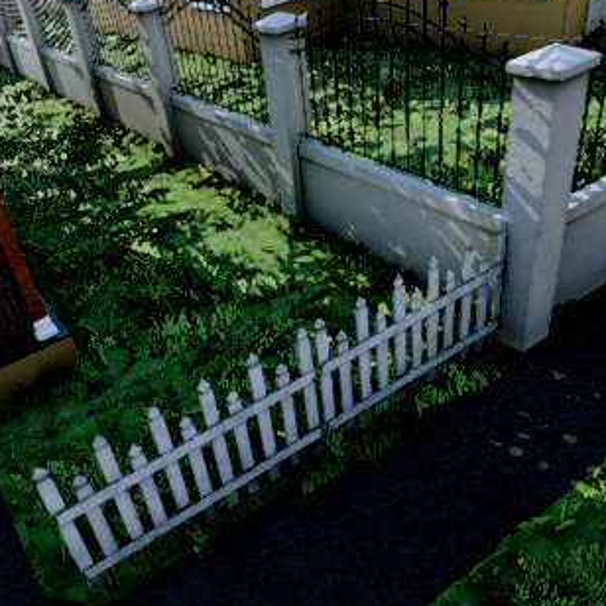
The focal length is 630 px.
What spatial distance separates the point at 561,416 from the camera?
16.8 feet

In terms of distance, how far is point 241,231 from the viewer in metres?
7.98

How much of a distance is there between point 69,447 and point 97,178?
19.8 feet

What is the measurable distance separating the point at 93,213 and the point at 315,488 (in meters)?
5.88

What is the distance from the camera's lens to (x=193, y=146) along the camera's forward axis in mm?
9828

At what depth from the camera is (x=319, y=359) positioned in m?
4.55

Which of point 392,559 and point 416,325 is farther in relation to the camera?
point 416,325

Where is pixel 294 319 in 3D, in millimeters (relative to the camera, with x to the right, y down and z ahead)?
(-115, 176, 6386)

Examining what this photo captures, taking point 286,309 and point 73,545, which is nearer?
point 73,545

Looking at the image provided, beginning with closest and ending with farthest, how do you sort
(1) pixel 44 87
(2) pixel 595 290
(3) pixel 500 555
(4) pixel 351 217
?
(3) pixel 500 555, (2) pixel 595 290, (4) pixel 351 217, (1) pixel 44 87

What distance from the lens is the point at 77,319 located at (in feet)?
22.0

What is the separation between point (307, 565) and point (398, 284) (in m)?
2.09

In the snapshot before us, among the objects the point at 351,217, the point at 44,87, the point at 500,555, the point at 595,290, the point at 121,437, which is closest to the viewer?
the point at 500,555

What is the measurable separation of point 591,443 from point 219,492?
2.78 meters

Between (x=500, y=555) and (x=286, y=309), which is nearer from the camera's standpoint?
(x=500, y=555)

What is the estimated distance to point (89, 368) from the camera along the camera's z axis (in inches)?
236

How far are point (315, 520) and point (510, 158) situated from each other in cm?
308

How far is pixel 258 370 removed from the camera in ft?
13.8

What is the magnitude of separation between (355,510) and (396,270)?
10.0ft

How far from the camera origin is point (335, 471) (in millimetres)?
4769

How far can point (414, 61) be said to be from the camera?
12.9 meters

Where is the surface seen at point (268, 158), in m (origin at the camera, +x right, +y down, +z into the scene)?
(-0.48, -1.85, 8.15)

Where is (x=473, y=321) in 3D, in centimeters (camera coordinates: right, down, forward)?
(157, 18, 611)
